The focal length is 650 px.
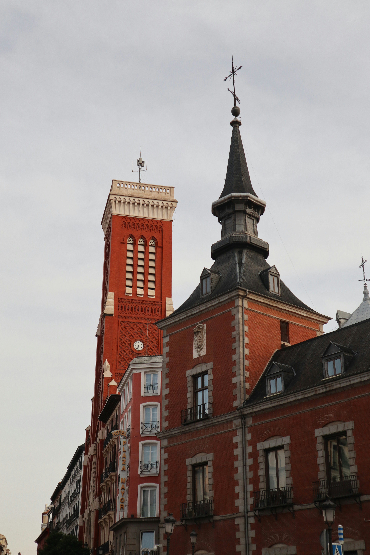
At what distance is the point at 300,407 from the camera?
90.1ft

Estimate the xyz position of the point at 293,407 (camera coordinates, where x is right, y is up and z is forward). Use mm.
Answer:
(4618, -5530, 27797)

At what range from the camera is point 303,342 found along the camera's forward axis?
104 ft

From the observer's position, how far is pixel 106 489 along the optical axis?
5669cm

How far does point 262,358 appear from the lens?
32.3 metres

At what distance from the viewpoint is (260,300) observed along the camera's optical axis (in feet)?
109

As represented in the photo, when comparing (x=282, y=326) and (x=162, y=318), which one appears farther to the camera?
(x=162, y=318)

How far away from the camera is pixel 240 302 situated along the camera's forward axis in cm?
3244

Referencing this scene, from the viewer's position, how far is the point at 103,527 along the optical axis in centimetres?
5688

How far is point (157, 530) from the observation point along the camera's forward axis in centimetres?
4403

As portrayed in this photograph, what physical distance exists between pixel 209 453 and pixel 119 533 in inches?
763

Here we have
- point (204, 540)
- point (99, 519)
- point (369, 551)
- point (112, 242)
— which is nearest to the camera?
point (369, 551)

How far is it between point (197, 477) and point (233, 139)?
72.0ft

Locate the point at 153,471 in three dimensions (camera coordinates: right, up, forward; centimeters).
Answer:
(-222, -1357, 4572)

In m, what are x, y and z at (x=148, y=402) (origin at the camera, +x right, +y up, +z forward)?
(-2.64, -9.08, 47.41)

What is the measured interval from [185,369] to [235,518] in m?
8.25

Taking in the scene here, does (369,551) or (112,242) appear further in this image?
(112,242)

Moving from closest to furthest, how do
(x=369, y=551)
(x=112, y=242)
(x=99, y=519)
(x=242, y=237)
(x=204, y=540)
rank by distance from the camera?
(x=369, y=551) < (x=204, y=540) < (x=242, y=237) < (x=99, y=519) < (x=112, y=242)

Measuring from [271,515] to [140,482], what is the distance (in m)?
20.0

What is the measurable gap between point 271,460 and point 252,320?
286 inches

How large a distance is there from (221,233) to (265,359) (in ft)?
31.0

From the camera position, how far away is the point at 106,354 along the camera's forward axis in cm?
6756

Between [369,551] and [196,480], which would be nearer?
[369,551]
